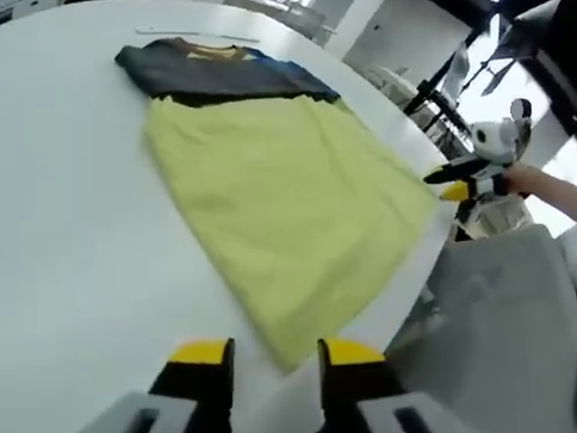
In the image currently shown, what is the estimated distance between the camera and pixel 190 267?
0.446 feet

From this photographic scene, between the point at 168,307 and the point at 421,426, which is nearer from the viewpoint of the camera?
the point at 421,426

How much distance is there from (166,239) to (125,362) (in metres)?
0.076

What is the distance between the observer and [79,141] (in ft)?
0.471

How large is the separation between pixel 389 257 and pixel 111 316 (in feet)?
0.746

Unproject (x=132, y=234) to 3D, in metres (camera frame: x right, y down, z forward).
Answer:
(-0.093, 0.009, 0.130)

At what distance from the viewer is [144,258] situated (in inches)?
4.93

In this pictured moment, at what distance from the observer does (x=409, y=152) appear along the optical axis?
0.464 metres

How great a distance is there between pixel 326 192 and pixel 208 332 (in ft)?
0.536

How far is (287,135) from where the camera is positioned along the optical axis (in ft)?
0.868

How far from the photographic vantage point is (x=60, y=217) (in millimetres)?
109

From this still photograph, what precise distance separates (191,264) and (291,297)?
0.065m

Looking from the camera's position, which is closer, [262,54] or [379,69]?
[262,54]

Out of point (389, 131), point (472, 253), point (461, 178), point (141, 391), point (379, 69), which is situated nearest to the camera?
point (141, 391)

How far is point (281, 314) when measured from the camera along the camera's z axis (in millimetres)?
144

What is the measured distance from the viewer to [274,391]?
113mm

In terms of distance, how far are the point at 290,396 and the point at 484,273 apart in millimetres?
270

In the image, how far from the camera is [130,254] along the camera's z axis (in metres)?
0.122

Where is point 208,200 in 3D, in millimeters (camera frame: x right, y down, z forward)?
(-55, -11, 166)

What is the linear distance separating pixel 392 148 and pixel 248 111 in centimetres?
28.1

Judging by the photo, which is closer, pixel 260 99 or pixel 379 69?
pixel 260 99

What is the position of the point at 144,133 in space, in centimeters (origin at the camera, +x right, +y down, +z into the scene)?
(-11.8, -7.2, 17.8)

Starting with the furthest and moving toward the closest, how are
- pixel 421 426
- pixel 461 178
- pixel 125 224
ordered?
1. pixel 461 178
2. pixel 125 224
3. pixel 421 426
